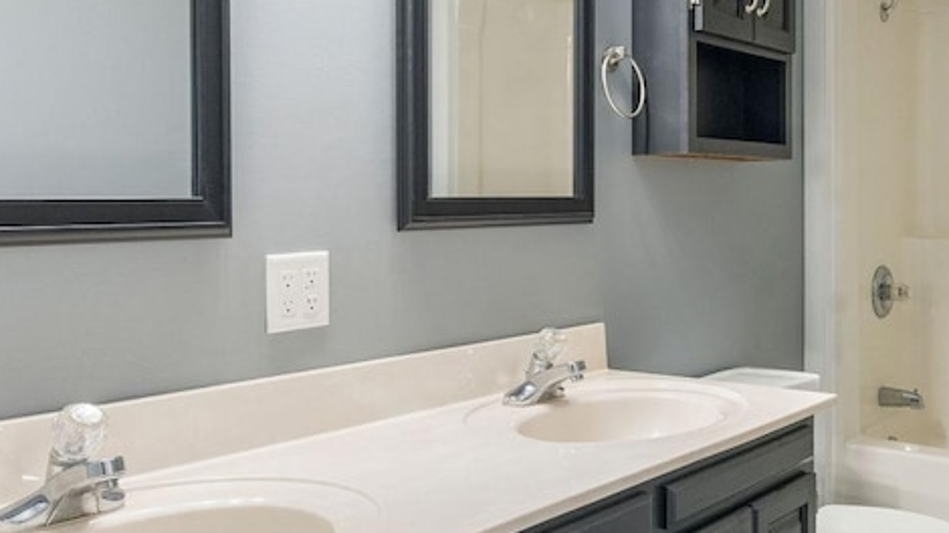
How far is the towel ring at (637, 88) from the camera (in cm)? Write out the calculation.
Endpoints: (615, 45), (630, 122)
Real span ≈ 17.7 cm
Apparent span = sqrt((630 - 615)^2 + (122 - 45)^2) = 78 px
Focal length ≈ 1060 px
Depth = focal length * real span / apparent span = 1060 * 17.7 / 78 = 240.5 cm
